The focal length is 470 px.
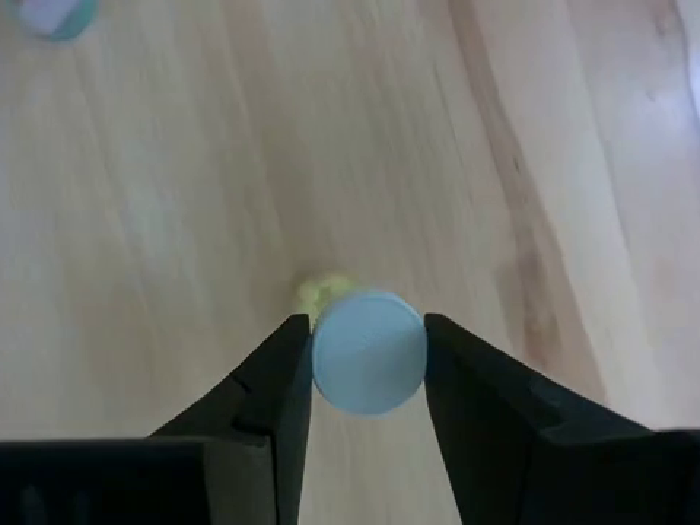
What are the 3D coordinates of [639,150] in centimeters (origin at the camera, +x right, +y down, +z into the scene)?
(13.8, -5.3, 22.9)

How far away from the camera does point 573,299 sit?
226 millimetres

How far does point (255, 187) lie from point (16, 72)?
0.079m

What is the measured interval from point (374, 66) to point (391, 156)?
31mm

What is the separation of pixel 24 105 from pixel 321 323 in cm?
11.8

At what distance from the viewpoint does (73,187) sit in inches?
5.62

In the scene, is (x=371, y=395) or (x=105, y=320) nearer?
(x=371, y=395)

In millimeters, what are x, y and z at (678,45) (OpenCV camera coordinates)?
(157, -104, 230)

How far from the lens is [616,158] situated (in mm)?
227

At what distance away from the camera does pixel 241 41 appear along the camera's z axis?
150mm

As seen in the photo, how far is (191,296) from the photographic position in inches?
5.95

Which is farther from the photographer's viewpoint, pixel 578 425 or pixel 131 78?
pixel 131 78

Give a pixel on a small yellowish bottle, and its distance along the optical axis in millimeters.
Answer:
[365, 355], 98 millimeters

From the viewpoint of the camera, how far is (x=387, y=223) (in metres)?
0.162

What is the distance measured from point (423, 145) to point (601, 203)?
114 millimetres

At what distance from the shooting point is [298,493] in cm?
8.4

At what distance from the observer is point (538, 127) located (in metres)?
0.219
